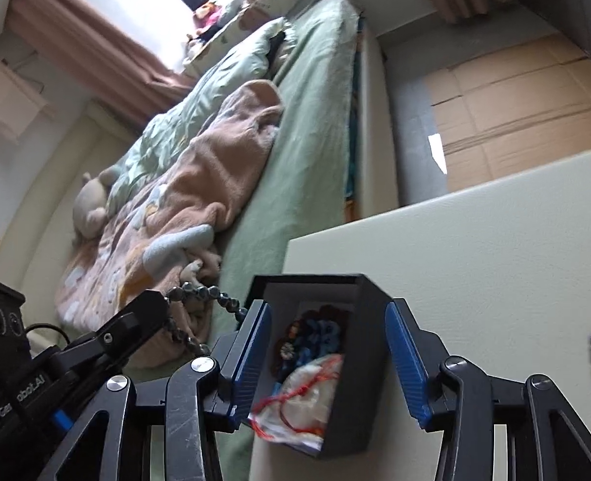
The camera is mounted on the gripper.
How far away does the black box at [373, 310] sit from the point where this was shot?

7.1 inches.

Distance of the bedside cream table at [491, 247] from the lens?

7.0 inches.

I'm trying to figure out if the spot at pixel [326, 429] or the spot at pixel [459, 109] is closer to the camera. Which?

The spot at pixel [326, 429].

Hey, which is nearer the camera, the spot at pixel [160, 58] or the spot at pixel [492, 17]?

The spot at pixel [492, 17].

